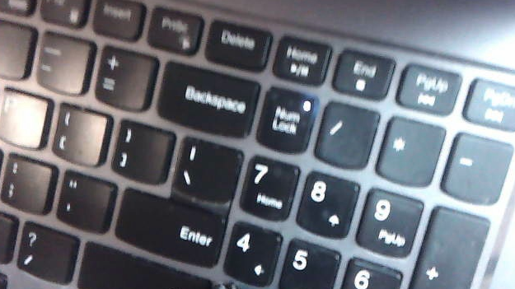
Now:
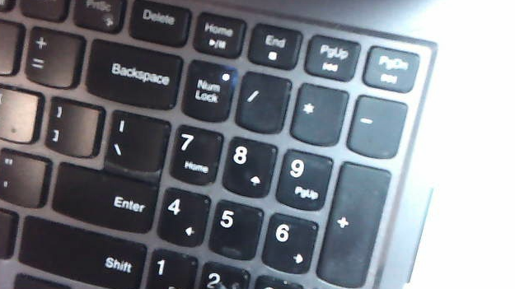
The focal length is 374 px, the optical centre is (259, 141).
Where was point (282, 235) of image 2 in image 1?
[361, 283]
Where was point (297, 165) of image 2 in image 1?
[383, 207]
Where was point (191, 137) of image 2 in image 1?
[265, 169]
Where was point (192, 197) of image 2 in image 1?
[263, 233]
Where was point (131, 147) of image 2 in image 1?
[201, 176]
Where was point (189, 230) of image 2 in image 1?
[258, 268]
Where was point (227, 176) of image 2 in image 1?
[303, 213]
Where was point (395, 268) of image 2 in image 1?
out of view
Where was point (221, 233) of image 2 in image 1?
[292, 275]
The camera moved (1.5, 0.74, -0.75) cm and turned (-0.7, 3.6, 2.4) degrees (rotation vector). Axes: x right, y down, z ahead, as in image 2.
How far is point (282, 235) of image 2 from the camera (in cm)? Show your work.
Same point in image 1: (361, 283)
Lens distortion: small
Without the rotation = (361, 283) rotated by (0.7, -3.6, -2.4) degrees = (341, 272)
Disparity in x = 341 - 282 = 59 px
Pixels from centre = 341 - 259 = 82 px
Depth = (focal length × move right - pixels from centre × move ahead) / disparity = (374 × 1.5 - 82 × (-0.75)) / 59 = (561 - (-61.5)) / 59 = 622.5 / 59 = 10.6 cm
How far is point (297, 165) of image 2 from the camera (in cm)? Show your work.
Same point in image 1: (383, 207)
Lens distortion: small
Without the rotation = (383, 207) rotated by (0.7, -3.6, -2.4) degrees = (360, 196)
Disparity in x = 360 - 297 = 63 px
Pixels from centre = 360 - 259 = 101 px
Depth = (focal length × move right - pixels from centre × move ahead) / disparity = (374 × 1.5 - 101 × (-0.75)) / 63 = (561 - (-75.75)) / 63 = 636.75 / 63 = 10.1 cm
